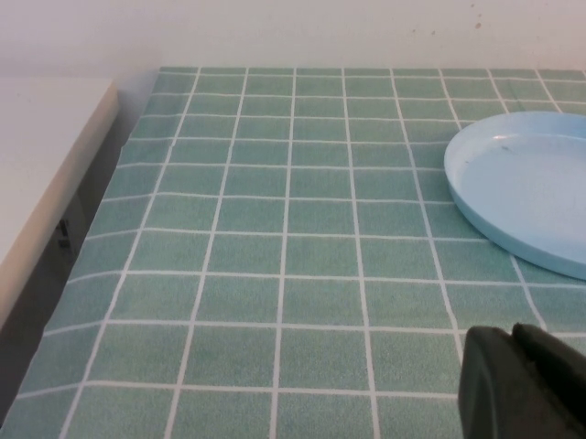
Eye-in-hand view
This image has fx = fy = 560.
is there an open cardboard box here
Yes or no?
no
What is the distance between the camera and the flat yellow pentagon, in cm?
not in this picture
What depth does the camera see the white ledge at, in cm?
roughly 43.9 cm
